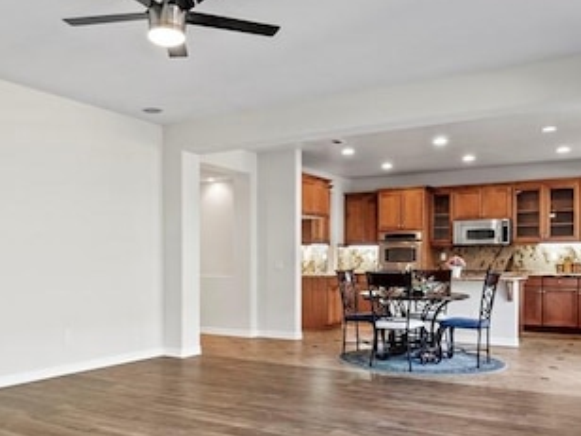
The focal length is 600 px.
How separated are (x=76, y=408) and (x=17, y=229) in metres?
1.90

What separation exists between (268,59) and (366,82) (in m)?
1.10

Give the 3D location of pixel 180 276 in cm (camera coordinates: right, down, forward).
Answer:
(-133, 71, 699)

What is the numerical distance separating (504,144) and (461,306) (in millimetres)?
2420

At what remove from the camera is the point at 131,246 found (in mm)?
6686

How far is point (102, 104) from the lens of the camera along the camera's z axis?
6.22 metres

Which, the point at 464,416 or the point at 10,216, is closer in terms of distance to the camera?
the point at 464,416

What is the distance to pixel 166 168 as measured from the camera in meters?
7.19

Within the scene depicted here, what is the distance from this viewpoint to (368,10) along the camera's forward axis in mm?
4116

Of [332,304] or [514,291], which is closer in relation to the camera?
[514,291]

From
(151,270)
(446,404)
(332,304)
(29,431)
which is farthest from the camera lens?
(332,304)

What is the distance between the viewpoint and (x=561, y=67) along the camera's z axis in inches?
202

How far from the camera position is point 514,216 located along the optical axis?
1046 cm

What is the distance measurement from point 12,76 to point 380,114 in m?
3.34

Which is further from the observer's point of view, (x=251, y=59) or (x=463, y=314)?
(x=463, y=314)

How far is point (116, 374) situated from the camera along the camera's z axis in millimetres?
5734

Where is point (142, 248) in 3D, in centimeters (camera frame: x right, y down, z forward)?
(-174, 36, 686)

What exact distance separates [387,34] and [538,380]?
348 cm

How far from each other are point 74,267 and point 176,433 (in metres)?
2.77

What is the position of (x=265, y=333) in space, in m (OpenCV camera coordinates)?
(-0.40, 1.75, 8.88)

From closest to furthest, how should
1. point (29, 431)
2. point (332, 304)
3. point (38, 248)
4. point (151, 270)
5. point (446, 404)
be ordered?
point (29, 431), point (446, 404), point (38, 248), point (151, 270), point (332, 304)

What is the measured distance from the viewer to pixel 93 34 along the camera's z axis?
4.32m

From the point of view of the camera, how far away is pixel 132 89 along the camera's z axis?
569cm
